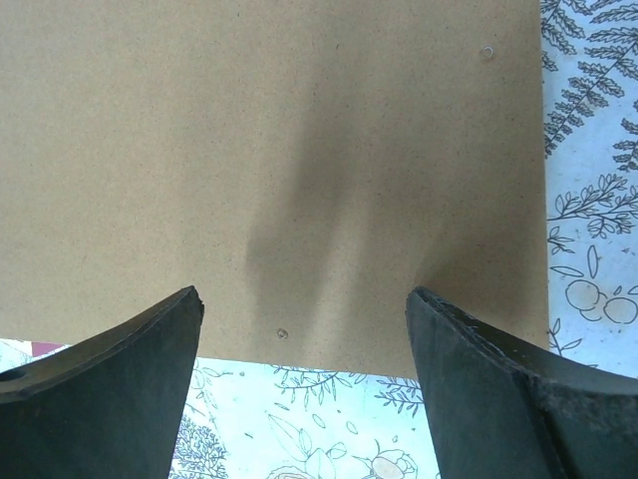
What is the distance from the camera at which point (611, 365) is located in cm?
13.2

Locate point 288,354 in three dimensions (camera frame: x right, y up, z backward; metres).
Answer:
(-0.013, -0.049, -0.184)

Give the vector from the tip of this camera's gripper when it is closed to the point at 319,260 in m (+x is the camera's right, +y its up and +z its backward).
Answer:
(0.006, 0.012, -0.019)

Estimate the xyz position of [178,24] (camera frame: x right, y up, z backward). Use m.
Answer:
(-0.058, 0.088, -0.175)

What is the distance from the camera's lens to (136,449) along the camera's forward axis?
0.301ft

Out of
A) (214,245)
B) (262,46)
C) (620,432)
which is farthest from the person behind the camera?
(214,245)

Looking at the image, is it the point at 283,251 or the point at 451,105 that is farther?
the point at 283,251

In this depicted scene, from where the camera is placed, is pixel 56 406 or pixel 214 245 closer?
pixel 56 406

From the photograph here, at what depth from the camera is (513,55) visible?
0.133 meters

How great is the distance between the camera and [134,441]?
90mm

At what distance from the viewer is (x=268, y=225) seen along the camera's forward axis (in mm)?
174

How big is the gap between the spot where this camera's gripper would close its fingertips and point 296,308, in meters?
0.029

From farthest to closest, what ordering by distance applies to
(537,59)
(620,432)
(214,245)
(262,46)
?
(214,245)
(262,46)
(537,59)
(620,432)

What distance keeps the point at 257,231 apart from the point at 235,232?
1.1 centimetres

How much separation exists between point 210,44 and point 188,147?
0.042 m

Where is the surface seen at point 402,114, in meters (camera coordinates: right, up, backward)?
(0.028, 0.042, -0.147)

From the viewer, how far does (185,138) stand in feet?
0.599

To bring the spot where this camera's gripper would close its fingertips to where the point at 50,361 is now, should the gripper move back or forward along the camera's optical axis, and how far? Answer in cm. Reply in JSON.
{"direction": "back", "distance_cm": 6.6}

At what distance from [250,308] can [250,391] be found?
1.75 inches

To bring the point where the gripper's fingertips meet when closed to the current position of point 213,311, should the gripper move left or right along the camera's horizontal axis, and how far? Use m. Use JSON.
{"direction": "left", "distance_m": 0.042}

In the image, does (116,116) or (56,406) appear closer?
(56,406)

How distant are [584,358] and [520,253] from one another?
0.123ft

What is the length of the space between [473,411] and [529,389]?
0.085 feet

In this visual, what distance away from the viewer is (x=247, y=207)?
0.177 metres

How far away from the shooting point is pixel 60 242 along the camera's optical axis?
22.4cm

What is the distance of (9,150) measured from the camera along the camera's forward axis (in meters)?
0.228

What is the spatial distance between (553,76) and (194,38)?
0.132 meters
